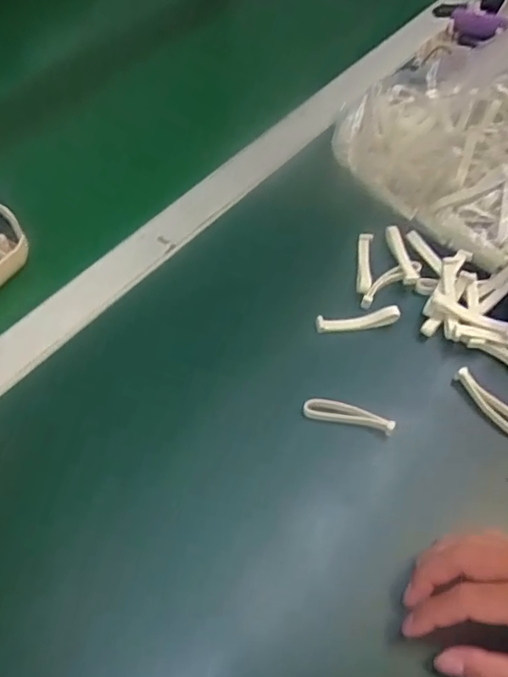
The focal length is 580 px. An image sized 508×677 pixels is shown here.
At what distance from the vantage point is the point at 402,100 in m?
0.591

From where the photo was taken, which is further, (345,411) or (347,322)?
(347,322)

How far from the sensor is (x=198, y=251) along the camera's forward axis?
19.71 inches

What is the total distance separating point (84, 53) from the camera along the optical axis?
2.878 feet

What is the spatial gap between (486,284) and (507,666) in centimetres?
29.2

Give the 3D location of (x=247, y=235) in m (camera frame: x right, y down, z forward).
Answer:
(-0.006, -0.084, 0.512)

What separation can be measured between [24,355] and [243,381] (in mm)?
171

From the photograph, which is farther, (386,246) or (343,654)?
(386,246)

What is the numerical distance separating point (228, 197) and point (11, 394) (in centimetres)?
27.6

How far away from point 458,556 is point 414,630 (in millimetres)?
51

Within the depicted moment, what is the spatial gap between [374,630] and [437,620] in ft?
0.491

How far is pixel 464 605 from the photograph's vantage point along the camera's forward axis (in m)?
0.312

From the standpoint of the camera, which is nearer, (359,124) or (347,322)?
(347,322)

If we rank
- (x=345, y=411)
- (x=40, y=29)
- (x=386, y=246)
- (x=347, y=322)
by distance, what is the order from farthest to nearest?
(x=40, y=29) → (x=386, y=246) → (x=347, y=322) → (x=345, y=411)

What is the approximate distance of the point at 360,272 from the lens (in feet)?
1.624

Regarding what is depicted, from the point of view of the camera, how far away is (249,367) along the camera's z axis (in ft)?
1.587

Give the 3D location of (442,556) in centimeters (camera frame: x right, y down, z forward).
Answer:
(11.5, 13.3, 34.1)

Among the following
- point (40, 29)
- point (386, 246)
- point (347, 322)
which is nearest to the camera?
point (347, 322)

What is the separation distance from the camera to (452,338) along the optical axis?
46.6 cm

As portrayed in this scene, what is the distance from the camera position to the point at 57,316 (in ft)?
1.537

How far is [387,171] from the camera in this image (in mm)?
544

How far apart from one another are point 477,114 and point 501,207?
123 millimetres

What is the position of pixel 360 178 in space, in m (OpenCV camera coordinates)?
(0.094, -0.137, 0.542)
